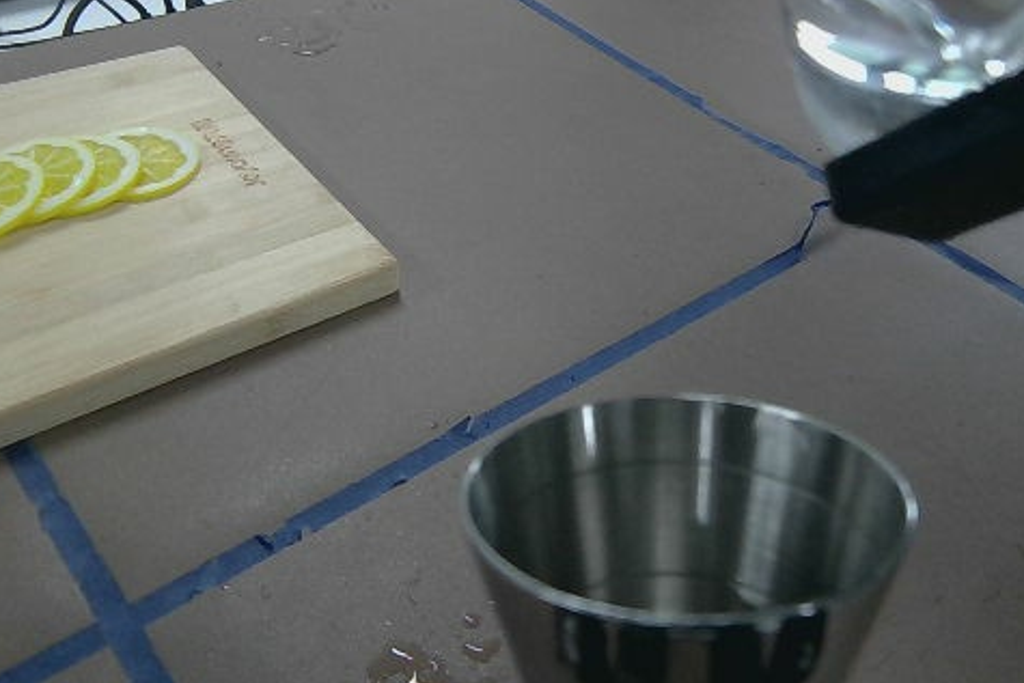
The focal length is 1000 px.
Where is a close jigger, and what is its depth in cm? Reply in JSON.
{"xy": [688, 556], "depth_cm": 13.8}
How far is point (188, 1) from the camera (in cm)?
67.8
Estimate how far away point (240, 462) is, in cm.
36.3
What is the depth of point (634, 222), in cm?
49.8
